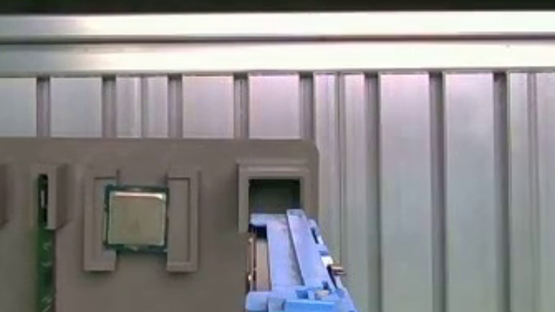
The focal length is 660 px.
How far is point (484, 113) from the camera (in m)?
0.400
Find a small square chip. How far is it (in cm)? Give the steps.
Pixel: (135, 228)
Opposite edges: (134, 249), (137, 186)
Apparent span = sqrt((137 - 134)^2 + (249 - 186)^2) = 63 px
True span ≈ 3.6 cm
Distance = focal length * true span / apparent span = 660 * 3.6 / 63 = 37.7 cm
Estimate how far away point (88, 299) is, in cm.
38.0
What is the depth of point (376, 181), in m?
0.398
